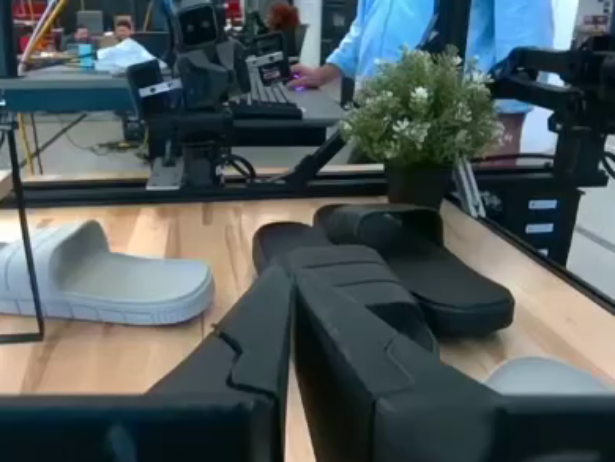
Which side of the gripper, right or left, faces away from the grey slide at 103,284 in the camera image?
Right.
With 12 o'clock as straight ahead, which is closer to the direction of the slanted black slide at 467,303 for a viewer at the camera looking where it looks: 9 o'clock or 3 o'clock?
3 o'clock.
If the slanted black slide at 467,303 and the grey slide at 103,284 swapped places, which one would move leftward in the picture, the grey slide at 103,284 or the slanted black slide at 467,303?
The slanted black slide.
